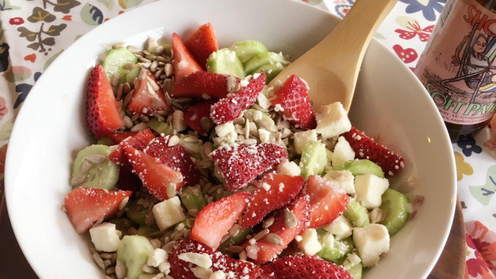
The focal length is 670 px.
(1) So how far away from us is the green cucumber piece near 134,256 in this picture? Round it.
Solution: 13 in.
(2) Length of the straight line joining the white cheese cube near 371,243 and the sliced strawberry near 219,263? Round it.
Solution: 3 in.
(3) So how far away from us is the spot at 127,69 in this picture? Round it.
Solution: 15 in.
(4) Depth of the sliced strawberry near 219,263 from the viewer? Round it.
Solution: 12 in.
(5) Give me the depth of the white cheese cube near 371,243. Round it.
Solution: 13 in.
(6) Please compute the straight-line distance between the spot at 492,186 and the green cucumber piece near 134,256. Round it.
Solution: 10 in.
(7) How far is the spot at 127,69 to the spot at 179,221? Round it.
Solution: 4 in.
